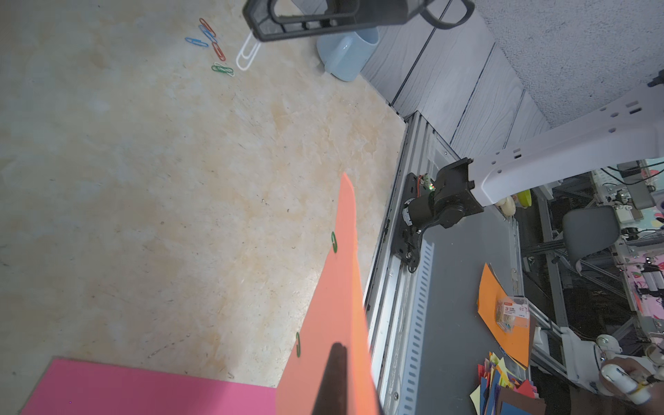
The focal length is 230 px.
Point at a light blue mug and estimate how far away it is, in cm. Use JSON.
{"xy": [344, 49], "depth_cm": 42.2}
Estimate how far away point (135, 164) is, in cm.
24.5
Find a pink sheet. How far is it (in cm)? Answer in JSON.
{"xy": [79, 388], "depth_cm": 18.6}
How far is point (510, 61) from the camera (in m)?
0.529
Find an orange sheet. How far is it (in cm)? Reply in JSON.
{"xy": [515, 342], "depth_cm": 59.1}
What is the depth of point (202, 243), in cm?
26.3
